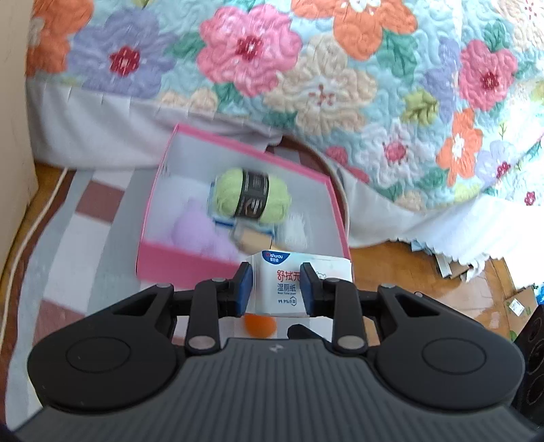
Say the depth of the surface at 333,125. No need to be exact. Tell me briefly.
I'd estimate 16 in.
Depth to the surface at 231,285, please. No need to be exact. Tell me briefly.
Estimated at 4 in.
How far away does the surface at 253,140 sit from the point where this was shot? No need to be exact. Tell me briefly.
The surface at 253,140 sits about 19 in away.
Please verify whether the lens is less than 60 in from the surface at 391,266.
Yes.
